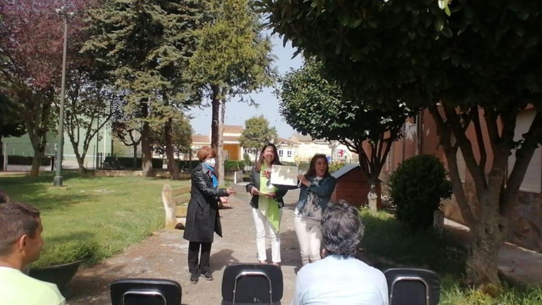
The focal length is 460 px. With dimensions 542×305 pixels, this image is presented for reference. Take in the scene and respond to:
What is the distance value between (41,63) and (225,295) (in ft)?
69.9

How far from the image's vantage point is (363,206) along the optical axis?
42.7 feet

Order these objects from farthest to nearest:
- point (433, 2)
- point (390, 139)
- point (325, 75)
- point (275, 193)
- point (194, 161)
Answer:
point (194, 161)
point (390, 139)
point (275, 193)
point (325, 75)
point (433, 2)

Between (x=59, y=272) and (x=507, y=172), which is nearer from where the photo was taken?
(x=59, y=272)

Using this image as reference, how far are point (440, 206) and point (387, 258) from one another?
252 centimetres

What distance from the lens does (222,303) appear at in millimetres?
3604

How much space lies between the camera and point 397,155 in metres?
19.4

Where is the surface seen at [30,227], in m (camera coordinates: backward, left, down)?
(-2.13, 1.11, 0.34)

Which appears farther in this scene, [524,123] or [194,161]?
[194,161]

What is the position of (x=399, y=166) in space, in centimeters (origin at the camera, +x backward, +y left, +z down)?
(-951, -263, 30)

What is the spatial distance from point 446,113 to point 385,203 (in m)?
10.7

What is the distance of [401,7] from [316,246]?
9.96 feet

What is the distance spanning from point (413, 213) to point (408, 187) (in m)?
0.52

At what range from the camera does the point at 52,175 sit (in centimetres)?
2823

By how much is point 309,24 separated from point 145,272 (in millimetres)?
4051

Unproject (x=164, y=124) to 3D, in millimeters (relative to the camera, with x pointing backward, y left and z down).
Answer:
(-27953, 6420, -1663)

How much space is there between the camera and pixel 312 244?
5.62 meters

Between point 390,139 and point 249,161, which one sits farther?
point 249,161

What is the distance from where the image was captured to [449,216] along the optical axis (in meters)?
12.5

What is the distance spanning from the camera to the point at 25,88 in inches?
891

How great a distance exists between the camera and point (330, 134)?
11.4 meters

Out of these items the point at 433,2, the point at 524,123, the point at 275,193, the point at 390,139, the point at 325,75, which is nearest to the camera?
the point at 433,2

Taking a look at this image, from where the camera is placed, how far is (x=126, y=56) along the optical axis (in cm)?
2714
